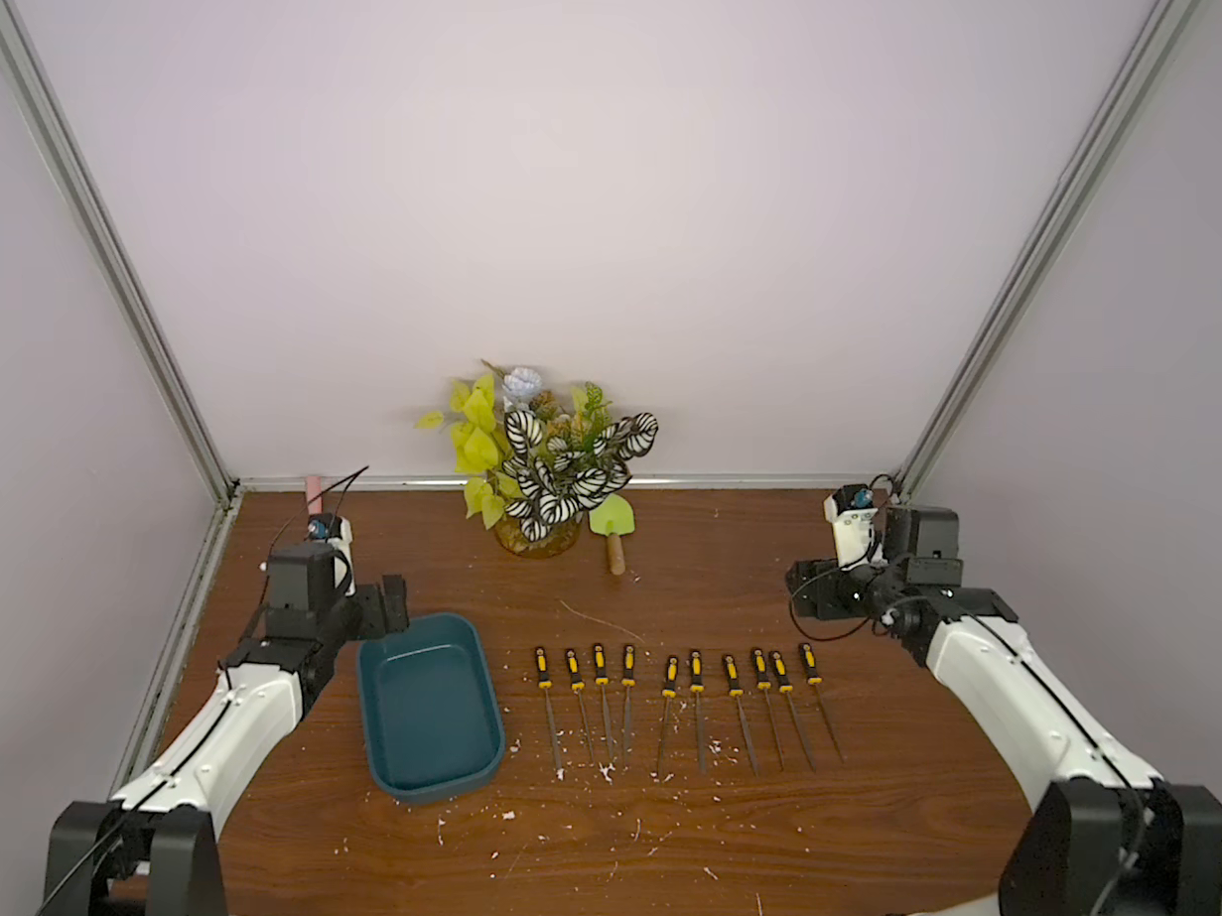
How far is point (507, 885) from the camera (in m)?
0.832
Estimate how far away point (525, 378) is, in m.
1.000
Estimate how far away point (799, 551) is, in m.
1.157
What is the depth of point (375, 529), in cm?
118.9
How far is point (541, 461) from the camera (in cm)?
89.1
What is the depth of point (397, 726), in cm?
95.6
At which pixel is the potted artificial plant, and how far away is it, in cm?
(532, 462), 90.1 cm
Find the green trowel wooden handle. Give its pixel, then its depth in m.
(615, 520), 1.193 m
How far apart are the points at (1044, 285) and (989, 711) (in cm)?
70.3
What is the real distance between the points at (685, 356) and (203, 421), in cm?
77.6
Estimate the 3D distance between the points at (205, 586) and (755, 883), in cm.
89.8
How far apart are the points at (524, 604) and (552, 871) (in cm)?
38.3
